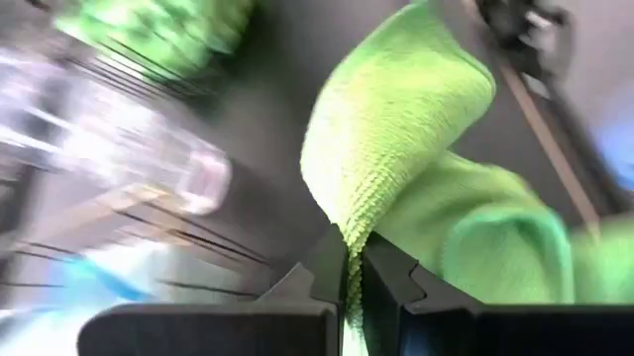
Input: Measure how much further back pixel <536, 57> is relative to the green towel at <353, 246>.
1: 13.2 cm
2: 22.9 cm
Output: 1
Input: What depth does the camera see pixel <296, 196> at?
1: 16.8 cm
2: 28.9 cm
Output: 2
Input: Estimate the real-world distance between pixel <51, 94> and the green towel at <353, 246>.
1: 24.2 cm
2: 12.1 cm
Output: 1
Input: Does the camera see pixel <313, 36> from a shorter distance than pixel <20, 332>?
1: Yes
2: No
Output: 2
